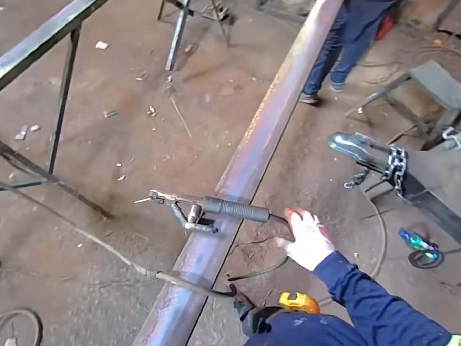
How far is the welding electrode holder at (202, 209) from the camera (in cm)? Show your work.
Edge pixels: (135, 203), (286, 220)
Real size ≈ 38.1 cm
Size in the image = √((286 - 135)² + (220 - 203)²) = 152 px
Focal length ≈ 260 px
Depth = focal length · real size / size in the image = 260 · 38.1 / 152 = 65.2 cm
